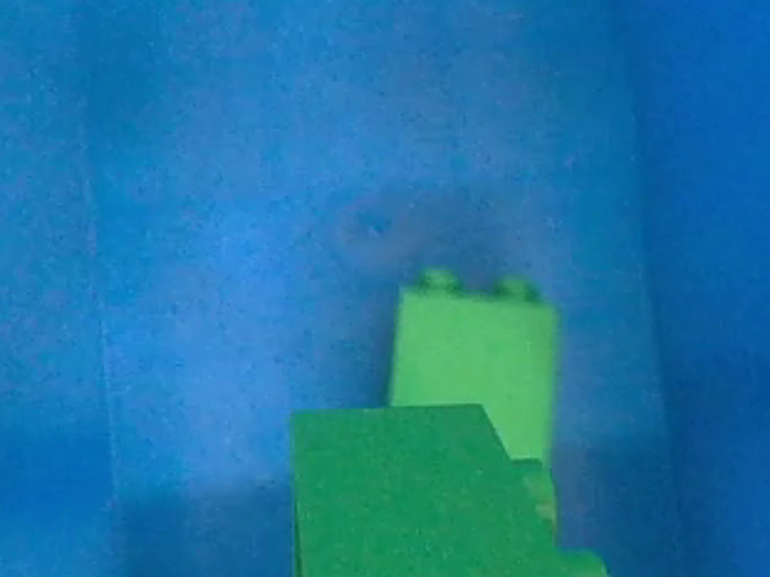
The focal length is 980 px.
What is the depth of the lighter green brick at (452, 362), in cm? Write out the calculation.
Actual size ~ 3.2 cm
Opposite edges: (394, 356), (556, 374)
Size in the image = sqrt((556 - 394)**2 + (374 - 356)**2) = 163 px
Distance from the camera = focal length * actual size / size in the image = 980 * 3.2 / 163 = 19.2 cm
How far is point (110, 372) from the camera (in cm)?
21.7
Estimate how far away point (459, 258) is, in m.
0.224
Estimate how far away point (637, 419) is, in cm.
22.3
